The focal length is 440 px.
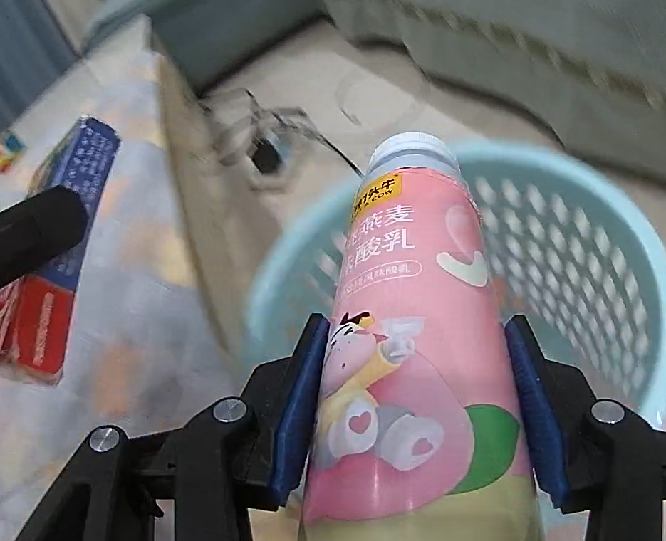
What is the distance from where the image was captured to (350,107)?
98.8cm

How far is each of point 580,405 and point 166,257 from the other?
9.98 inches

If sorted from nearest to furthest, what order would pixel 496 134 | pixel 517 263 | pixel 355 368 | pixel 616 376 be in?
pixel 355 368, pixel 616 376, pixel 517 263, pixel 496 134

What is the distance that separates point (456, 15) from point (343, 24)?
1.793 feet

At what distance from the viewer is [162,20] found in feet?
3.593

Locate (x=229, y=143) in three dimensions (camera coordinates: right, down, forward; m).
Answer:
(-0.284, -0.326, 1.110)

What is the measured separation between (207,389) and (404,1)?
2.783 feet

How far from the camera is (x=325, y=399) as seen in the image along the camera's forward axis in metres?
0.099

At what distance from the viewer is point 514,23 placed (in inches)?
21.63

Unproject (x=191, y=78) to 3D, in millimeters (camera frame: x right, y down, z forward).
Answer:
(-488, -601, 1289)

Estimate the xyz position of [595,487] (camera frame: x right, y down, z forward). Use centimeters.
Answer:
(4.2, 3.9, 5.8)

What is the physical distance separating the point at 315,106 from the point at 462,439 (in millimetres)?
1067

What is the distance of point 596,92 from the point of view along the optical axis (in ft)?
1.618

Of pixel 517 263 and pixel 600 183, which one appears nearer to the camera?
pixel 600 183

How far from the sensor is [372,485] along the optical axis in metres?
0.077

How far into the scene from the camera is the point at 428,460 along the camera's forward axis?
0.077 meters

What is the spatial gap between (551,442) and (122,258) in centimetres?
28.8

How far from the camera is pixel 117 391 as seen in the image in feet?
0.717

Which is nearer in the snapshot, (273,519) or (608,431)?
(608,431)

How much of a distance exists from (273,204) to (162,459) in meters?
0.836

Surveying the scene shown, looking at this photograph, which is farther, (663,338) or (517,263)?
(517,263)

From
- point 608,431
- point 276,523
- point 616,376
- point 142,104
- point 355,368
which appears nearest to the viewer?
point 608,431

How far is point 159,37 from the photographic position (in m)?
1.129
